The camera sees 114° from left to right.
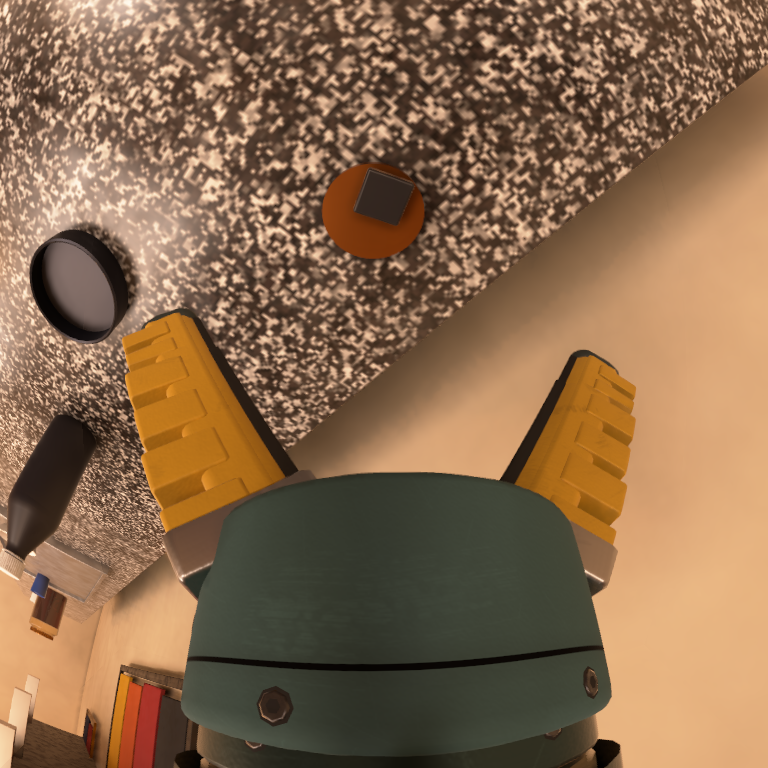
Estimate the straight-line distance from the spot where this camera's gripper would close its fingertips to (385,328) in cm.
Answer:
20.4

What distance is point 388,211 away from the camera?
0.771 ft

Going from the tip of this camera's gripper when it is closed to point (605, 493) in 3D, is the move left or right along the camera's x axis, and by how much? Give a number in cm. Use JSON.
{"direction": "right", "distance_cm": 4.4}

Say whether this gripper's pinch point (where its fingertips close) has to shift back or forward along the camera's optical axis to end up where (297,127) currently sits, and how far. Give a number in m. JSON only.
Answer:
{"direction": "forward", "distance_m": 0.091}

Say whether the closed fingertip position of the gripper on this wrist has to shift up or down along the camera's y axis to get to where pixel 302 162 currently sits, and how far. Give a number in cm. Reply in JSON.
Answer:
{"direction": "up", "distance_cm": 14.3}

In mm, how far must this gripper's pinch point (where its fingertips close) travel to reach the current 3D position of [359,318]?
200

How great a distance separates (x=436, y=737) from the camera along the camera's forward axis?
0.078 ft

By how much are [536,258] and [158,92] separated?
0.66m

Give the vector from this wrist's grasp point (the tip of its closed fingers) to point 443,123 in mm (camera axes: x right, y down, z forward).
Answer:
(38, -164, 91)

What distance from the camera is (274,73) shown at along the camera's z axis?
183 mm

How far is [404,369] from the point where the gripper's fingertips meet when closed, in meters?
0.70

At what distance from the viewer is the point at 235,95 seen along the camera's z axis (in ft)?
0.62

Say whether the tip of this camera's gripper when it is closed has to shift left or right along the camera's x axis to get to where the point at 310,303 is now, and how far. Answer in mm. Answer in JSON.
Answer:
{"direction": "left", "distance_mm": 60}

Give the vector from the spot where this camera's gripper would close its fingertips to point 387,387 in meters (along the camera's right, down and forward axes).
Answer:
(0.006, 0.013, 0.716)

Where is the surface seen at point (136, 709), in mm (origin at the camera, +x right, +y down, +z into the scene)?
(-943, 1240, 871)

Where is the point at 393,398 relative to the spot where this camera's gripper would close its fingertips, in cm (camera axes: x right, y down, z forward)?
(1.8, 3.5, 67.3)

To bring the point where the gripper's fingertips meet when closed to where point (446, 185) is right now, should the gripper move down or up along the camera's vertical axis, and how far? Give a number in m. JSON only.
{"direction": "up", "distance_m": 0.131}

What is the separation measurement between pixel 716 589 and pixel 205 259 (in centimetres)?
51.2

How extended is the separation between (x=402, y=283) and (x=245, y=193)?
0.14m

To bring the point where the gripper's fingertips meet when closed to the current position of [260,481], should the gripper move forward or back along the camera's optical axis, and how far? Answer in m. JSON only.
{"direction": "back", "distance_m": 0.056}
